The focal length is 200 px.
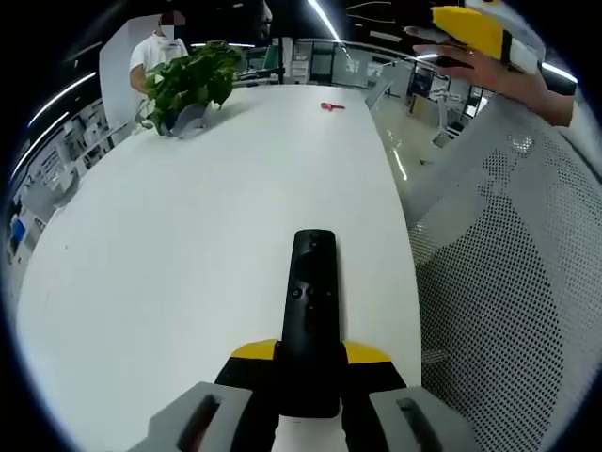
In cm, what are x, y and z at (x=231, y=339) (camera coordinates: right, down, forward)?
(-6.1, 7.4, 13.0)

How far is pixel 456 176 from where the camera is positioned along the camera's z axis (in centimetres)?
17.9

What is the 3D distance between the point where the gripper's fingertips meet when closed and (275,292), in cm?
4.5

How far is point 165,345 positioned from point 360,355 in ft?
0.50

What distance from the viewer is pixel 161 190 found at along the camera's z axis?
24.4cm

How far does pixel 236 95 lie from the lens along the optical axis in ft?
2.68

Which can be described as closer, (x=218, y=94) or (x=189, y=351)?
(x=189, y=351)

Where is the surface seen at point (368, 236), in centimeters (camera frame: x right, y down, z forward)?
(5.8, -0.6, 20.1)

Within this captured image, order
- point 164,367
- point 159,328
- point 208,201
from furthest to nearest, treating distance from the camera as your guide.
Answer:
point 208,201, point 159,328, point 164,367

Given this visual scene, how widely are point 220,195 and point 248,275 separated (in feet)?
0.43

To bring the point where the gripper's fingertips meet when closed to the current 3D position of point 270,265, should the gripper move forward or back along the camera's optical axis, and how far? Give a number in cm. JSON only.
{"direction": "forward", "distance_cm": 5.1}

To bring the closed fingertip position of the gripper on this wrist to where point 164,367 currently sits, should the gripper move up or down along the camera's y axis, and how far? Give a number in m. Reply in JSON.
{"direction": "down", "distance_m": 0.051}

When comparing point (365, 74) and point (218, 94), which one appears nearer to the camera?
point (218, 94)

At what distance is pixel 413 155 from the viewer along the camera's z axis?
2.15 metres

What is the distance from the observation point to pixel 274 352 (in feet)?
0.28

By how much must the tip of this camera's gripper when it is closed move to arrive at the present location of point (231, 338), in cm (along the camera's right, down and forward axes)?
(-5.9, 2.3, 0.6)

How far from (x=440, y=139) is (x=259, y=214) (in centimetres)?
236.5

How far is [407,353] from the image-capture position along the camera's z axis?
126mm

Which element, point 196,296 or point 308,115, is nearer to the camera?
point 196,296

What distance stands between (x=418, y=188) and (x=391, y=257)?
11.6 centimetres

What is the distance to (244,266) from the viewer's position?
172 mm

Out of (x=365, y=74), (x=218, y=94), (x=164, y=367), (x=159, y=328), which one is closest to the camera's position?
(x=164, y=367)

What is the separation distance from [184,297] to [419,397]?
0.18 metres

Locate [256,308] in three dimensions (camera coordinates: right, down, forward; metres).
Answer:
(-0.045, 0.052, 0.149)

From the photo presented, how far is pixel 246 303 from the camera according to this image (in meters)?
0.15

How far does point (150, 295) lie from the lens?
141mm

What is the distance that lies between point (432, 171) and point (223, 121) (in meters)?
0.56
